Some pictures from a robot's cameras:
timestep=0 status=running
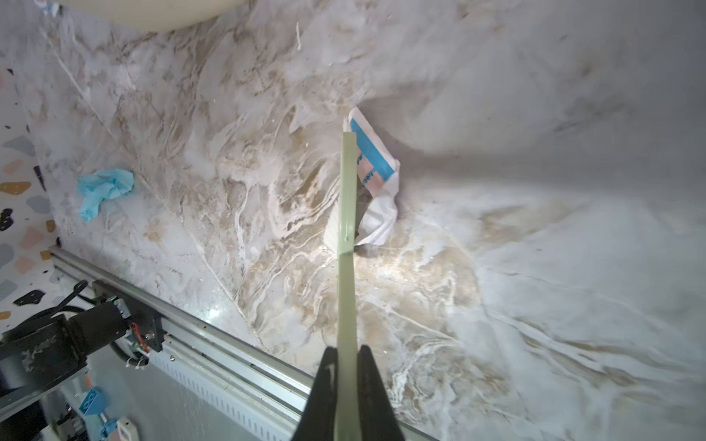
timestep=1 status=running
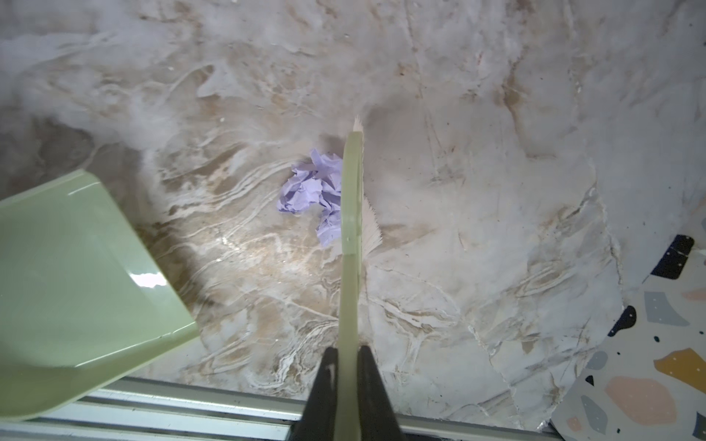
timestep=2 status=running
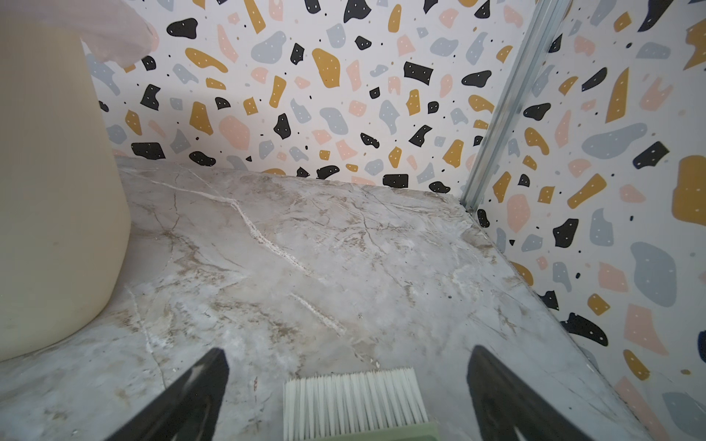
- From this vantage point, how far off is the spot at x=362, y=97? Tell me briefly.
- About 45.6cm from the camera.
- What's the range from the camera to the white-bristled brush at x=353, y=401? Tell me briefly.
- Around 18.8cm.
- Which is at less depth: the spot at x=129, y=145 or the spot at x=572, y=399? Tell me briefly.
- The spot at x=572, y=399 is nearer.
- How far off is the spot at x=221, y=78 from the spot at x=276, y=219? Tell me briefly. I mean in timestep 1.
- 10.0cm or so.
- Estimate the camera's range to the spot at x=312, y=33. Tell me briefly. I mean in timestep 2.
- Looks like 40.7cm.
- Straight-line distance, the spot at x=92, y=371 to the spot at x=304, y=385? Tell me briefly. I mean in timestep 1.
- Straight line: 17.2cm.
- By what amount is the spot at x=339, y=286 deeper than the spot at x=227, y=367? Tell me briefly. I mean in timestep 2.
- My estimate is 18.5cm.
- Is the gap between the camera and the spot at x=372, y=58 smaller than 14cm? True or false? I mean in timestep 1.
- false
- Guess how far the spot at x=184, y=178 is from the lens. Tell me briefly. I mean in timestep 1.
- The depth is 18.4cm.
